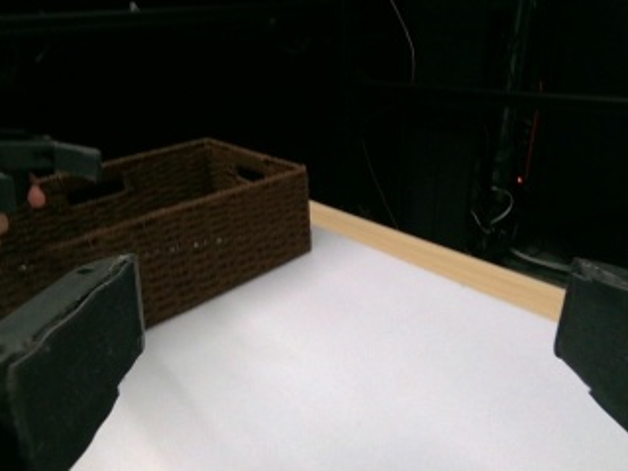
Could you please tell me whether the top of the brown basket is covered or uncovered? Uncovered, open at the top
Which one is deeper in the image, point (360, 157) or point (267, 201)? Point (360, 157).
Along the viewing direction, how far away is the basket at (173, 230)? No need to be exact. 44 cm.
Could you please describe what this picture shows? A brown woven basket sits on a white surface against a dark background, with dark gripper fingers at the left and right edges and part of another dark device at the far left.
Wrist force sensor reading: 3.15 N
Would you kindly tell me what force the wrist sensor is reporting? 3.15 N
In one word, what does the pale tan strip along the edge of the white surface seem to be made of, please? Wood
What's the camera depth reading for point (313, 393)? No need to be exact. 36 cm.
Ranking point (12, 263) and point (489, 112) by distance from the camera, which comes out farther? Point (489, 112).
